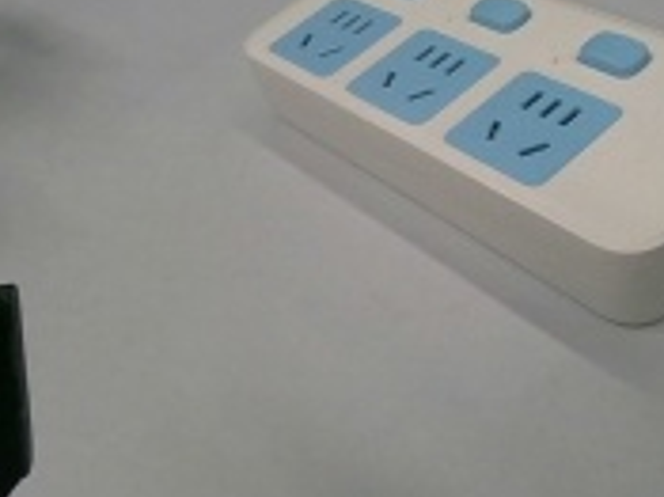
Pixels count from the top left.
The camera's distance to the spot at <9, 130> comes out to 13.9 inches.
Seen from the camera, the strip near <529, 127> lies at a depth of 8.4 inches.
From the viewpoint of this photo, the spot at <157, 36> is 14.5 inches away.
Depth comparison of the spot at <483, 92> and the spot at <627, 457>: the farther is the spot at <483, 92>.
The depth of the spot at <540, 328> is 8.2 inches.
